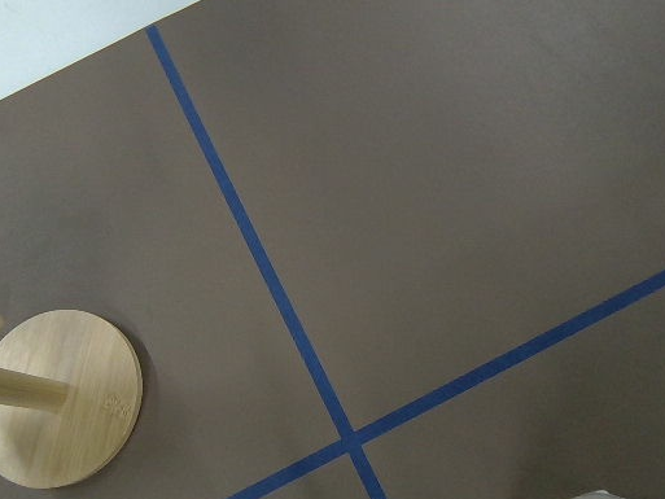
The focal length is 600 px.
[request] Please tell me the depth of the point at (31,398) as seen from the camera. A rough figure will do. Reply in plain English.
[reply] From the lens, the point at (31,398) is about 39 cm away.
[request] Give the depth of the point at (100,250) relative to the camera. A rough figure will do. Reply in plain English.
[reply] The estimated depth of the point at (100,250) from the camera is 48 cm.
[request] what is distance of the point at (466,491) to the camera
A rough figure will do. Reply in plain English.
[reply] The point at (466,491) is at a depth of 39 cm.
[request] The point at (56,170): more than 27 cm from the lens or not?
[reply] Yes.
